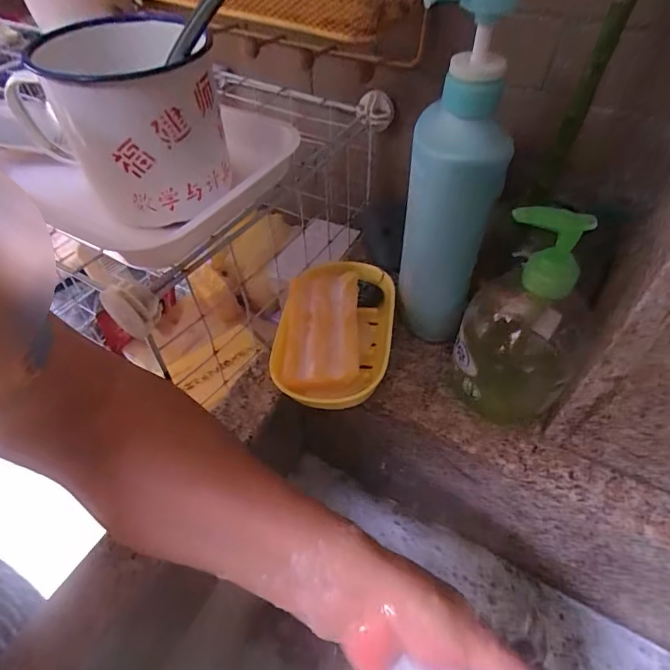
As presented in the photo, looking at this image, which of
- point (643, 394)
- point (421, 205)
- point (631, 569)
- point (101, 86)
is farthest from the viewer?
point (631, 569)

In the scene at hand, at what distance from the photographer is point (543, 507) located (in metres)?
0.375

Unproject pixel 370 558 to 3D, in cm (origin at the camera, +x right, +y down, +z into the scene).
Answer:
(2.1, 13.5, 27.2)

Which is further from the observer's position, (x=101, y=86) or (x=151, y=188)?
(x=151, y=188)

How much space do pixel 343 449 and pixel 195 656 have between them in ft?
0.782

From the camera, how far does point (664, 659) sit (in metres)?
0.439

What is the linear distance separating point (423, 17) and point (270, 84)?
216mm

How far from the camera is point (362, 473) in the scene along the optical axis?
0.516 meters

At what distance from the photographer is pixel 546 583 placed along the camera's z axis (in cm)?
46.9

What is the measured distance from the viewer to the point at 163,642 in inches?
16.99

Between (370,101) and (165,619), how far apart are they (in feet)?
1.791

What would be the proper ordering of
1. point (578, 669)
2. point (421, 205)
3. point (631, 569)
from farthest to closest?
point (578, 669), point (631, 569), point (421, 205)

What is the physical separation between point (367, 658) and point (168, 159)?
12.76 inches

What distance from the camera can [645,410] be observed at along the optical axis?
0.920 feet

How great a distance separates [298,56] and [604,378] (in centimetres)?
38.9

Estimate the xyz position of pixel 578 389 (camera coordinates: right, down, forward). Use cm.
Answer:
(16.0, 3.6, 29.6)

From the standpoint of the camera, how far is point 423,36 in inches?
13.82

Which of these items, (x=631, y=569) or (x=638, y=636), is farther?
(x=638, y=636)

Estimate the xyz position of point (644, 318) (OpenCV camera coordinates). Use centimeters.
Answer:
(16.3, -0.8, 23.8)

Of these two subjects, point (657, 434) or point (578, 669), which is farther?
point (578, 669)

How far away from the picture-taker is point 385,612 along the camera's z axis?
10.22 inches

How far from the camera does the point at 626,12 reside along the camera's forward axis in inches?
9.96

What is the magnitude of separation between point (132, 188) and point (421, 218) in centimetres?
20.5
